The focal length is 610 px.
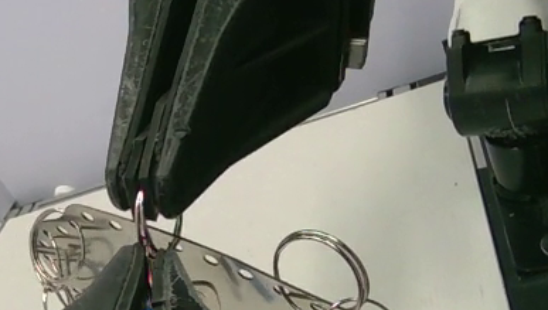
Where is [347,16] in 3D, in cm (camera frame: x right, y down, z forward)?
(2.1, -4.1, 18.9)

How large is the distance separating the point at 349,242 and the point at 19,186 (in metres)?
0.673

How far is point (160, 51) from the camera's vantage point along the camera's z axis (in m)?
0.149

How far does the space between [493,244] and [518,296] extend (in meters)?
0.063

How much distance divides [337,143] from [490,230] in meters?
0.243

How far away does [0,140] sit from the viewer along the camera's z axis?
3.184ft

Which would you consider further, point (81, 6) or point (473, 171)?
point (81, 6)

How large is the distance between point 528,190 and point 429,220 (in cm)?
8.7

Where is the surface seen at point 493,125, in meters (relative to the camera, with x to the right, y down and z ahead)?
(0.154, -0.020, 0.473)

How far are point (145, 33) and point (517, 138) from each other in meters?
0.405

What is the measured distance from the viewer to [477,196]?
582 millimetres

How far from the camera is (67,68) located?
0.881 m

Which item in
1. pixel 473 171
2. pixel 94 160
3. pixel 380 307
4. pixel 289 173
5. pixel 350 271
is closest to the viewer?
pixel 380 307

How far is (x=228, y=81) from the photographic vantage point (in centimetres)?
15.0

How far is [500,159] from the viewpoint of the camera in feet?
1.706

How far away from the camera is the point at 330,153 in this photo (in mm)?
734

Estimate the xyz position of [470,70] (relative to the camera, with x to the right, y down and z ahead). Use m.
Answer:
(0.137, -0.060, 0.471)

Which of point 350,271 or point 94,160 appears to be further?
point 94,160

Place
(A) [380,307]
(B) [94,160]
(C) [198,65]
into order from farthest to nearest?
(B) [94,160] → (A) [380,307] → (C) [198,65]

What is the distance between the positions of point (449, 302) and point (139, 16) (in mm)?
411

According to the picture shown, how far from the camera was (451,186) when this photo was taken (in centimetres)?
60.7

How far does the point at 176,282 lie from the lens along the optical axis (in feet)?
0.376
